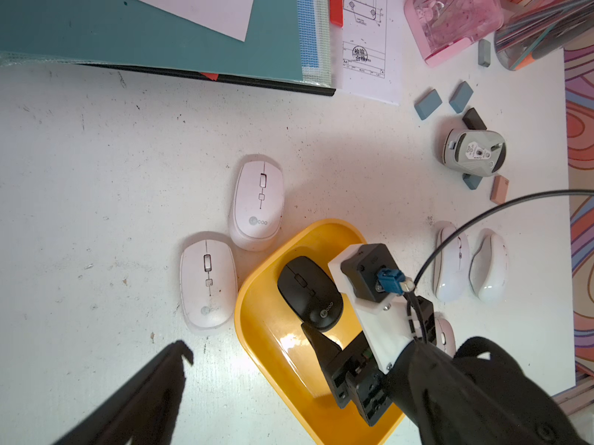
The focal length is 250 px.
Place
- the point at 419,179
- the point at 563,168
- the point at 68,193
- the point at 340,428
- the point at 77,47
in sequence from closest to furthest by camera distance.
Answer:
the point at 77,47, the point at 68,193, the point at 340,428, the point at 419,179, the point at 563,168

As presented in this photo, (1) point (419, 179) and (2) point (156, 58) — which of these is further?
(1) point (419, 179)

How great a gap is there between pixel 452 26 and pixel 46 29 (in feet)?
1.71

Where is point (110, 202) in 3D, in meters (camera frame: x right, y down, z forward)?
(-0.194, -0.020, 0.257)

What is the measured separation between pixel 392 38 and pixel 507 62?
10.01 inches

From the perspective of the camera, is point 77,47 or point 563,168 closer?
point 77,47

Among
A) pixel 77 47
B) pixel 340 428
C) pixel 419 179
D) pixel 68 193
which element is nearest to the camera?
pixel 77 47

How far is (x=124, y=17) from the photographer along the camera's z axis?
22.9cm

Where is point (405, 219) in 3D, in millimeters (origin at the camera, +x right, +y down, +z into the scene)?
(167, -5, 384)

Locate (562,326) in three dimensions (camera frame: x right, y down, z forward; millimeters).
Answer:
(547, 201, 517)

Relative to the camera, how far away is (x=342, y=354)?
22.6 cm

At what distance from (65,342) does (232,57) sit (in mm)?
317

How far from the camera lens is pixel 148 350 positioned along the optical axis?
0.27 meters

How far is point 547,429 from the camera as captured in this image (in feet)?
0.35

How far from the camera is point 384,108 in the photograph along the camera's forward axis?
36.9 centimetres

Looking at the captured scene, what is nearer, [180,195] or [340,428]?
[180,195]

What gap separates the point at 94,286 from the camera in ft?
0.83

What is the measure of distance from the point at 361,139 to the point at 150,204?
28.2 cm

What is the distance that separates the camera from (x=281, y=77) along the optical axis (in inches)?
10.81

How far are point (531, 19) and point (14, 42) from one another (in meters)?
0.68

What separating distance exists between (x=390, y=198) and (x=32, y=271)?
0.42m

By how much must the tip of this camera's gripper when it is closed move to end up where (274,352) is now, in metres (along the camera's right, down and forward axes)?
(-0.027, 0.101, 0.215)

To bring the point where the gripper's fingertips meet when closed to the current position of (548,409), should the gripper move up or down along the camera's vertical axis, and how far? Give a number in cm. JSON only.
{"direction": "down", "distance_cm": 2.8}

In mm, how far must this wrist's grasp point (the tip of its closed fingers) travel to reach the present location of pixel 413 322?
151

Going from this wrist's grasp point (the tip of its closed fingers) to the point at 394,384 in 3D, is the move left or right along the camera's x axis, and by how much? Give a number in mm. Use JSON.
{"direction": "right", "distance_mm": 77}

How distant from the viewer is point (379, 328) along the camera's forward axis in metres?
0.20

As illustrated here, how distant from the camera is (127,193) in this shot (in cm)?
26.2
